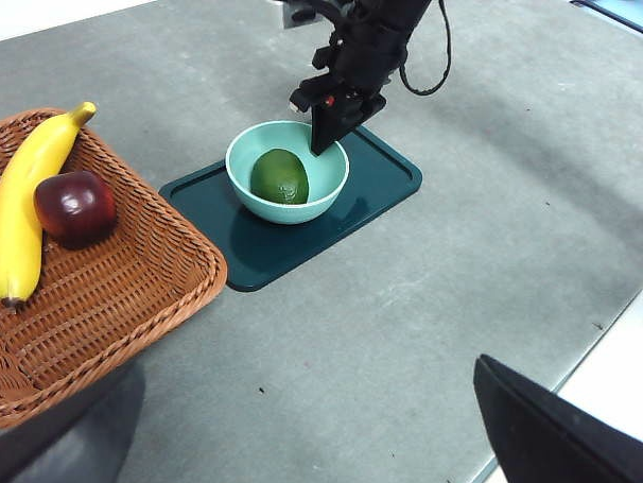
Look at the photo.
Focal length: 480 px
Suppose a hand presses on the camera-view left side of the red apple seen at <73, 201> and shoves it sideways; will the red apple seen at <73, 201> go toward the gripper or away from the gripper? toward the gripper
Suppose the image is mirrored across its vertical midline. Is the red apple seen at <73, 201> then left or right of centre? right
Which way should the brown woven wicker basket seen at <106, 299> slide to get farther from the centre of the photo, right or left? left
